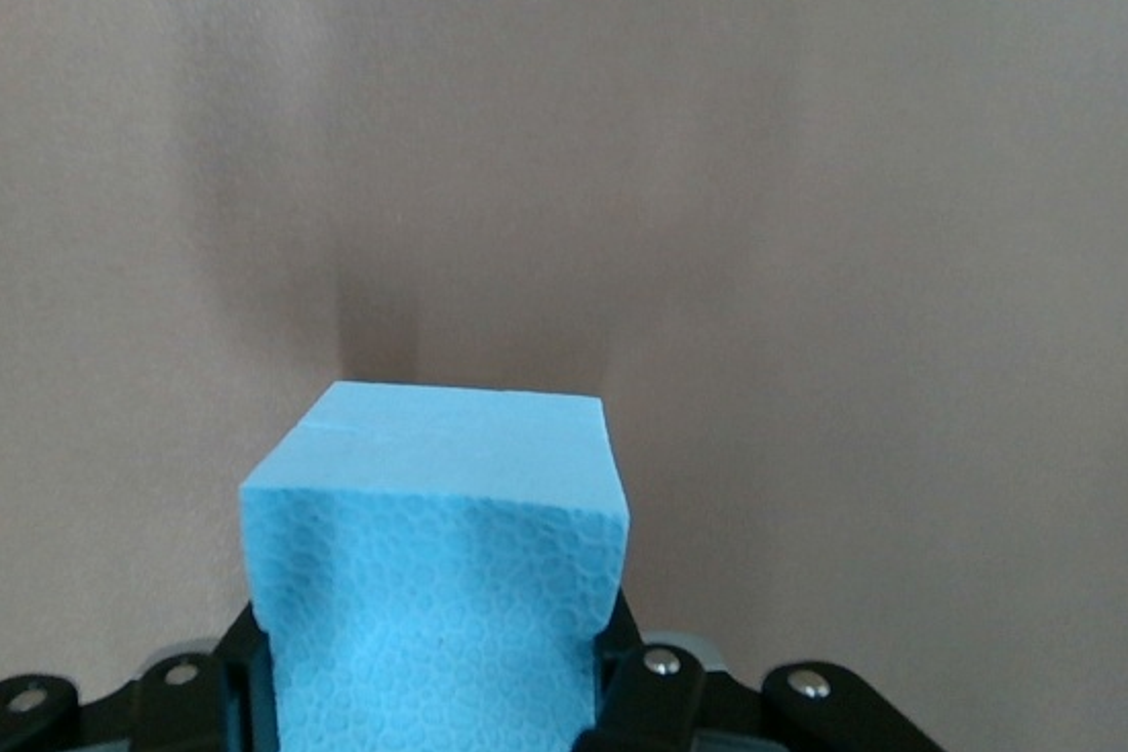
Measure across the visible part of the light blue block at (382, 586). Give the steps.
True span ≈ 5.7 cm
Endpoints: (251, 586), (618, 586)
Apparent span = 618 - 251 = 367 px
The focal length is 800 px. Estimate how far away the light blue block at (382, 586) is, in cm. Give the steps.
Depth = focal length · true span / apparent span = 800 · 5.7 / 367 = 12.4 cm
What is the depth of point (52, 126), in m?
0.177
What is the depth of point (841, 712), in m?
0.099
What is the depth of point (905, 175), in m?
0.207
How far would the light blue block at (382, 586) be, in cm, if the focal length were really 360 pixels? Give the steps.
Depth = focal length · true span / apparent span = 360 · 5.7 / 367 = 5.6 cm
